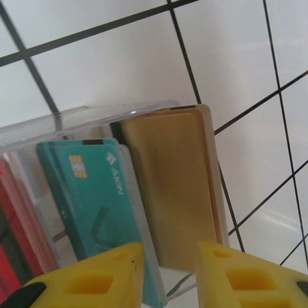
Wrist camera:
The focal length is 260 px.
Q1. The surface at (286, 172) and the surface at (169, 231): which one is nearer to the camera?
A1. The surface at (169, 231)

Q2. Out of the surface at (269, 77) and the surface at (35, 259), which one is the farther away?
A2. The surface at (269, 77)

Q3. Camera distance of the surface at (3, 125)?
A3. 13.9 cm

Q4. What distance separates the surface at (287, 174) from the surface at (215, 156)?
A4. 21.3 cm

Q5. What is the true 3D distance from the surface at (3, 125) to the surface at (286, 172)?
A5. 26.9 cm

